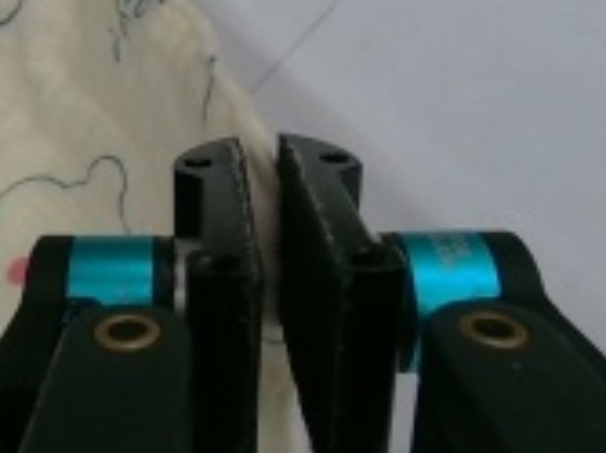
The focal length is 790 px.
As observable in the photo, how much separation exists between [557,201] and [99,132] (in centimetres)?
11.2

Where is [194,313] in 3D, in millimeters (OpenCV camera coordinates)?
(-11, 9, 78)

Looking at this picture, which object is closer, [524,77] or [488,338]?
[488,338]

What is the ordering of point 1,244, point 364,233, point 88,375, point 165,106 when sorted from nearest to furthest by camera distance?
1. point 88,375
2. point 364,233
3. point 165,106
4. point 1,244

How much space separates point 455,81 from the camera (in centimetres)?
19.9

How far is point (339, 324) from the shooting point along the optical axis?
0.267 feet

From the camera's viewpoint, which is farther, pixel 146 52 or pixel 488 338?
pixel 146 52

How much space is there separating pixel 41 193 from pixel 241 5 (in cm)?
7.8

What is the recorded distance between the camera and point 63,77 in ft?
0.694

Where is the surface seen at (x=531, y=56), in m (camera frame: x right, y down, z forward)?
(0.054, -0.042, 0.199)

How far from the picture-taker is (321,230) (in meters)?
0.086

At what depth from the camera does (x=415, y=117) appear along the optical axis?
7.74 inches

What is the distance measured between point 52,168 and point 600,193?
0.134 metres

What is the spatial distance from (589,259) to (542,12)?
0.066m

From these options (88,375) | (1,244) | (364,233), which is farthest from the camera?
(1,244)

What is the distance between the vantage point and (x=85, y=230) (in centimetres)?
19.6

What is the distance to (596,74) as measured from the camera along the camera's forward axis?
194 millimetres

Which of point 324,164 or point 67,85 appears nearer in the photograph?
point 324,164

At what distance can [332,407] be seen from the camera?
0.084 metres

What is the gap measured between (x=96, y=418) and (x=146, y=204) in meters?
0.134

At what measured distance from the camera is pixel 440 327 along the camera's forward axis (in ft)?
0.238

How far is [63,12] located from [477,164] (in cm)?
11.6

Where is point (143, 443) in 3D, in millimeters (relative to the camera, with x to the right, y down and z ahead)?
(-11, 15, 55)
